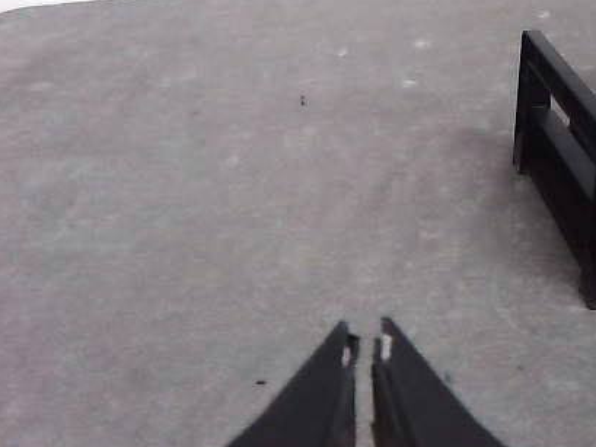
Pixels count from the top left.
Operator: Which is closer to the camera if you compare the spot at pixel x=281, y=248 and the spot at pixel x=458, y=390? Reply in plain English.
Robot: Between the spot at pixel x=281, y=248 and the spot at pixel x=458, y=390, the one that comes first in depth is the spot at pixel x=458, y=390.
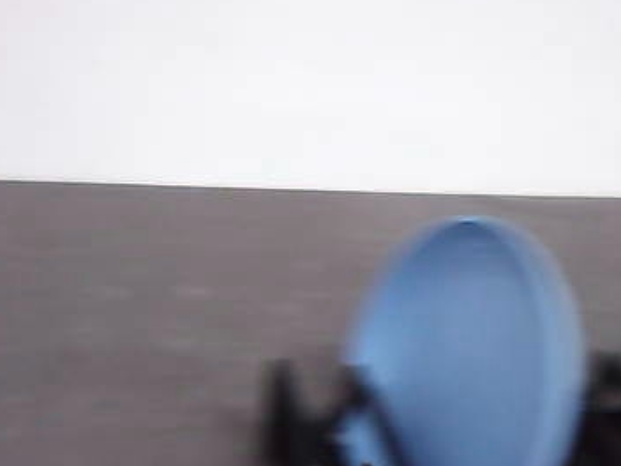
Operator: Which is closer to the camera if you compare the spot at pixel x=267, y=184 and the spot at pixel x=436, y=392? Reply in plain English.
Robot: Between the spot at pixel x=267, y=184 and the spot at pixel x=436, y=392, the one that comes first in depth is the spot at pixel x=436, y=392.
